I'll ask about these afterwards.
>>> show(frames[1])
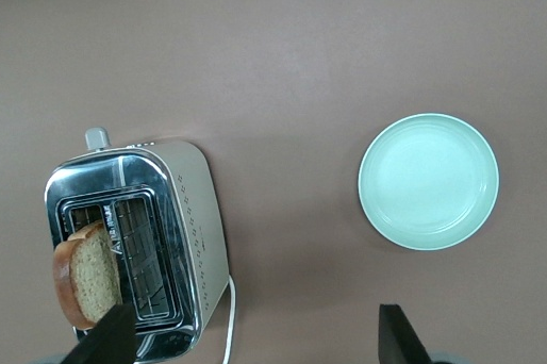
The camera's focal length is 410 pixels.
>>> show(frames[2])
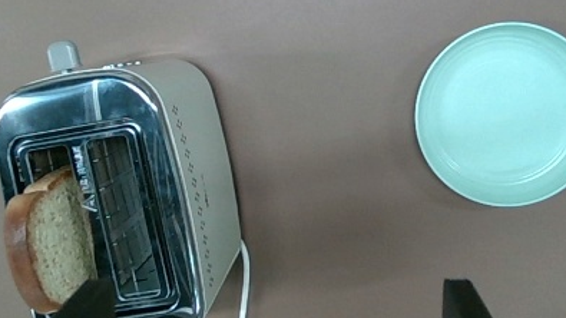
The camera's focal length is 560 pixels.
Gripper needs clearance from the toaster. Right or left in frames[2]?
Right

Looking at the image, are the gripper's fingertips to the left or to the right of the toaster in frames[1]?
Right

